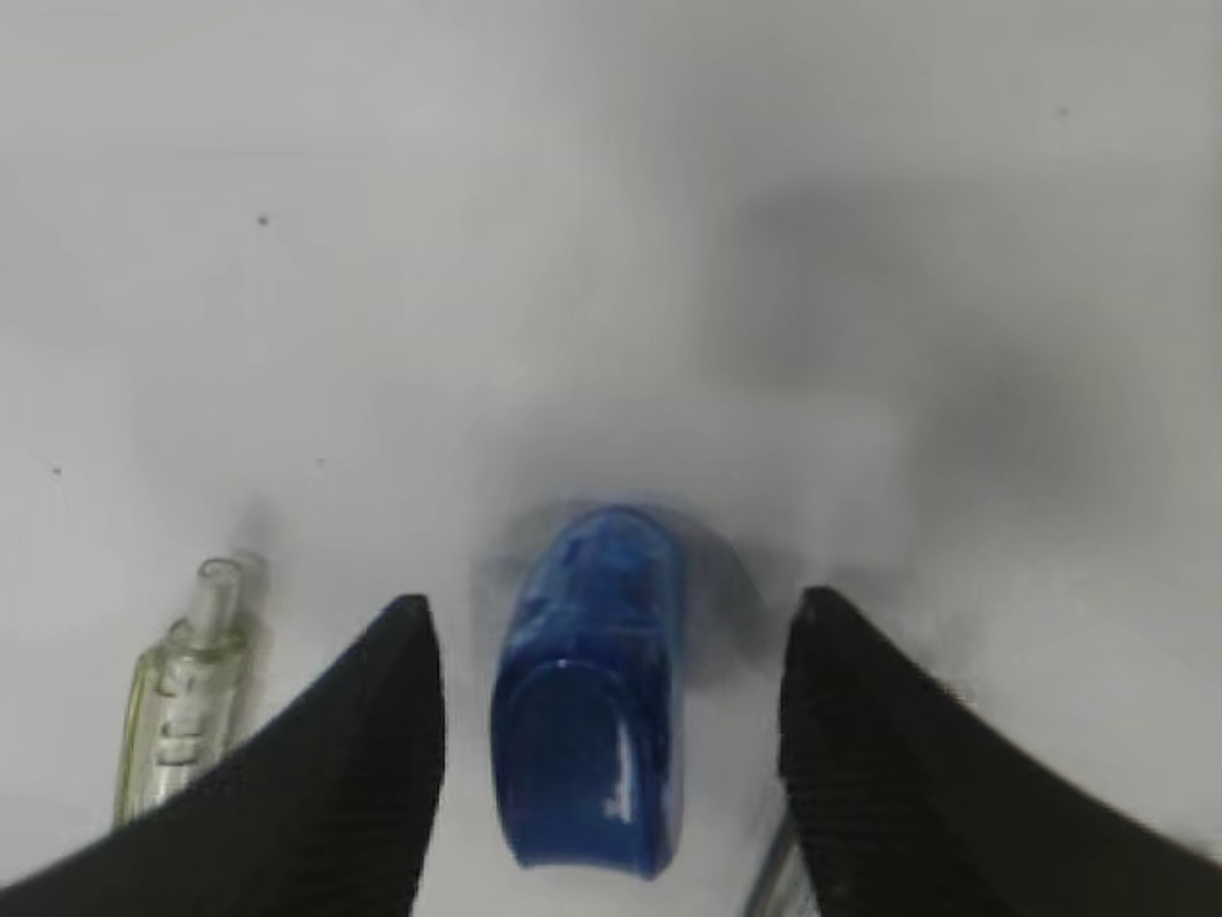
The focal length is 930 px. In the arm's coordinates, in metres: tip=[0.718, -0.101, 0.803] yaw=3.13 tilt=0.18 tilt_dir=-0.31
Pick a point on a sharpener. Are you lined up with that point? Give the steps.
Sharpener: at (589, 688)
Going straight down, the gripper lands at: (606, 619)
Gap right in the picture ≈ 0.003 m
Gap up in the picture ≈ 0.009 m, ignoring height (the point only appears below the landing spot because of the viewpoint)
Picture right, in the arm's axes = (cos(yaw), sin(yaw)) = (cos(3.13), sin(3.13)) = (-1.000, 0.012)
Picture up, in the arm's axes = (-sin(yaw), cos(yaw)) = (-0.012, -1.000)
Move = gap right × picture right + gap up × picture up = 0.003 × (-1.000, 0.012) + 0.009 × (-0.012, -1.000) = (-0.003, -0.009) m
New position = tip + move = (0.718, -0.101) + (-0.003, -0.009) = (0.715, -0.110) m
Length of the move = √((-0.003)² + (-0.009)²) = 0.009 m
Lined up (within 0.02 m)? 0.009 < 0.02, so yes
